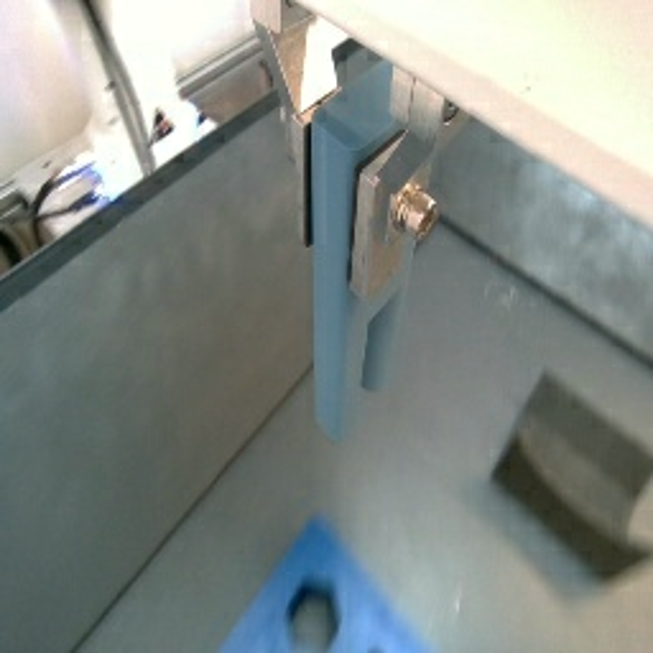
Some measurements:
Is the spot at pixel (465, 192) or is the spot at pixel (161, 585) the farther one from the camera?
The spot at pixel (465, 192)

Need depth of the spot at pixel (218, 368) from the camera. Give it in cm.
Approx. 41 cm

Depth to the spot at pixel (210, 373), please. Give it in cm.
Approx. 41 cm

Looking at this photo, is the spot at pixel (503, 144) farther from the camera than the spot at pixel (110, 325)? Return a boolean.
True

How far from the camera would you say the spot at pixel (434, 587) is (cm)?
Approx. 37 cm

What is the Euclidean distance between the spot at pixel (110, 325) and the spot at pixel (434, 587) (cm)?
Approx. 35 cm

